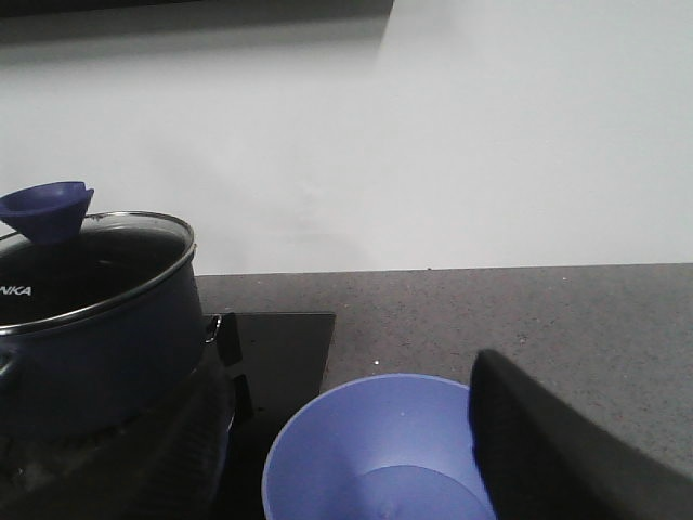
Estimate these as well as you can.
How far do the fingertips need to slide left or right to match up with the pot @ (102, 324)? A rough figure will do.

left 14 cm

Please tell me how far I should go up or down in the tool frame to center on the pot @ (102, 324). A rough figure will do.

down 8 cm

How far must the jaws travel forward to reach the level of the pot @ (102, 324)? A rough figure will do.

17 cm

